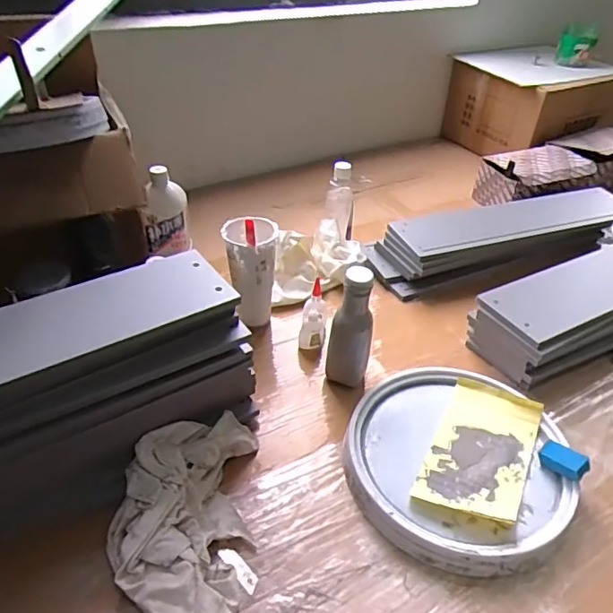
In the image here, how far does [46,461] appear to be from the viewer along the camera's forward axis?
57.8cm

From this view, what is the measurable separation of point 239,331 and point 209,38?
2.854 ft

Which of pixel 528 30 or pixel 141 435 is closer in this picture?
pixel 141 435

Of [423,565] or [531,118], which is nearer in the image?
[423,565]

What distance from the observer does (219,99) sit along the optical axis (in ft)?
4.213

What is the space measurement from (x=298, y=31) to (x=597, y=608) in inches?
53.23

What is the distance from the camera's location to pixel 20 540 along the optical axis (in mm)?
608

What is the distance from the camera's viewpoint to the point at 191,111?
1226 millimetres

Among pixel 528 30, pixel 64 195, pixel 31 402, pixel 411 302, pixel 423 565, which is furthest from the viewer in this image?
pixel 528 30

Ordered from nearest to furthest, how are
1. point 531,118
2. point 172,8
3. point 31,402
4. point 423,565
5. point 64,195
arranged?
point 31,402, point 423,565, point 64,195, point 172,8, point 531,118

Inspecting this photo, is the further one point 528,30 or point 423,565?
point 528,30

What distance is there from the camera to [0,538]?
1.938 feet

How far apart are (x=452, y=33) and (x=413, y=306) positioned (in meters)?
0.982

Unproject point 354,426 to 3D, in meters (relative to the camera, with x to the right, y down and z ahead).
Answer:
(0.065, 0.163, 0.731)

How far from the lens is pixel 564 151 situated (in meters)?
1.327

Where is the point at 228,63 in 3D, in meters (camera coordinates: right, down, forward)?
(-0.185, -0.582, 1.283)

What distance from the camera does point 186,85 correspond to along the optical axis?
1207 millimetres

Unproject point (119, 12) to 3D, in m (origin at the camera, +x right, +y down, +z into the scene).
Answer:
(-0.375, -0.591, 1.078)

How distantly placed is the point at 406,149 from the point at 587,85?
496mm

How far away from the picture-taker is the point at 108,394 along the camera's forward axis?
59.0 cm

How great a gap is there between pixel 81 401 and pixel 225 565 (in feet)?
0.779

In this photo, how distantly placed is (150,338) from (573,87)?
4.413ft

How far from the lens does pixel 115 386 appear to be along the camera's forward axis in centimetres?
58.8
